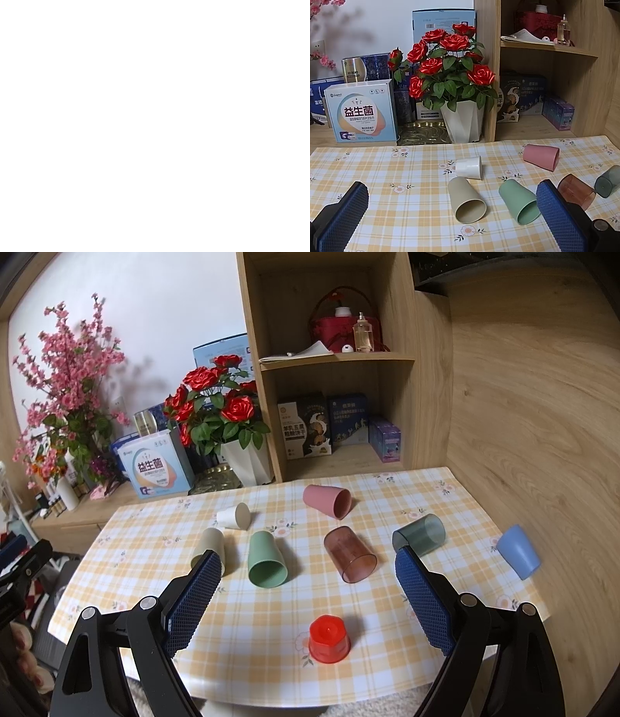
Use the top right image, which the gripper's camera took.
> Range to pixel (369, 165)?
Roughly 23.7 inches
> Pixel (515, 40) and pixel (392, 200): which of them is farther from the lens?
Pixel (515, 40)
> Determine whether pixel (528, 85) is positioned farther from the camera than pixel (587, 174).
Yes
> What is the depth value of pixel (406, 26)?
Roughly 34.0 inches
